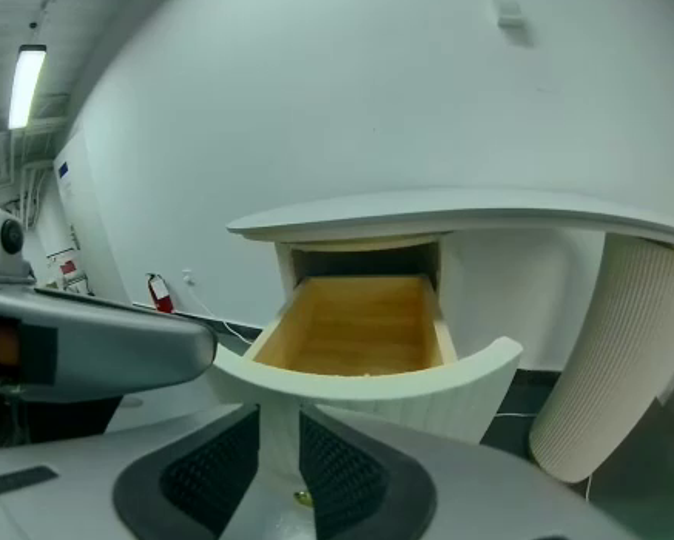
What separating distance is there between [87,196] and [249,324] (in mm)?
2348

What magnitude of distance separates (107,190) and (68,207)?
1495 mm

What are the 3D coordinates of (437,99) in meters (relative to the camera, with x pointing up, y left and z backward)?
(0.537, -0.339, -0.668)

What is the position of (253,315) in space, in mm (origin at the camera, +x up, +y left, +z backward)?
(-257, 467, -1242)

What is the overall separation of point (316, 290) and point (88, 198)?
283.6cm

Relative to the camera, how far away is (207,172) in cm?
101.5

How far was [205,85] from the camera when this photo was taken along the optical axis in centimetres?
85.2

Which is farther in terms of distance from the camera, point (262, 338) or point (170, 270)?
point (170, 270)

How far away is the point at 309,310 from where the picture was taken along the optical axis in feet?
1.39

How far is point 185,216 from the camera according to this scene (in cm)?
116.3

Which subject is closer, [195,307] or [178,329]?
[178,329]

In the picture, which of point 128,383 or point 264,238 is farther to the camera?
point 264,238

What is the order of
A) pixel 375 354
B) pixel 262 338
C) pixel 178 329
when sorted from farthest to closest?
pixel 375 354 → pixel 262 338 → pixel 178 329

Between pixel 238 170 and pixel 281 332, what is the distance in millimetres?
930

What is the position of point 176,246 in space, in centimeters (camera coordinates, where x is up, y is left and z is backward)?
(17.8, 101.8, -127.5)

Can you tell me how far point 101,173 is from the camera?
1.34m

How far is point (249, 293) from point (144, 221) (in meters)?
1.03

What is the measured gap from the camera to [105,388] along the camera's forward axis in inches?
1.70

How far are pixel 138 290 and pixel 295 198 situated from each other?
192.0cm

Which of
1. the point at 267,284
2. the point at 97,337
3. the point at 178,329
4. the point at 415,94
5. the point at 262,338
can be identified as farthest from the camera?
the point at 267,284

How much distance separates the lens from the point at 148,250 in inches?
55.67

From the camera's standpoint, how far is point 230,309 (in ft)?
4.25

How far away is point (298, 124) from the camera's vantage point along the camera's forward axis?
32.35 inches
